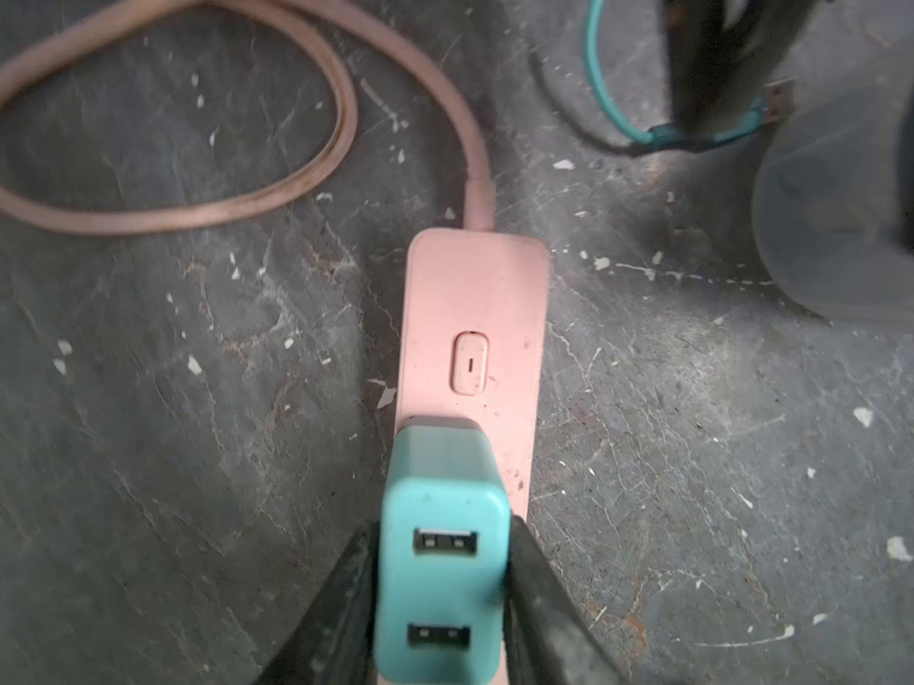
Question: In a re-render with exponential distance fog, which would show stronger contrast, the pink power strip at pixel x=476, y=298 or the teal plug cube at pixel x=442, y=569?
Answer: The teal plug cube.

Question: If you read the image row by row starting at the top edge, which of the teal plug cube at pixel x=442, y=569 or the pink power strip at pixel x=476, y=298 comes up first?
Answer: The pink power strip.

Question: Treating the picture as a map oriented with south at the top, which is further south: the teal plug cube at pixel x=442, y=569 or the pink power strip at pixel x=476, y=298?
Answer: The pink power strip.

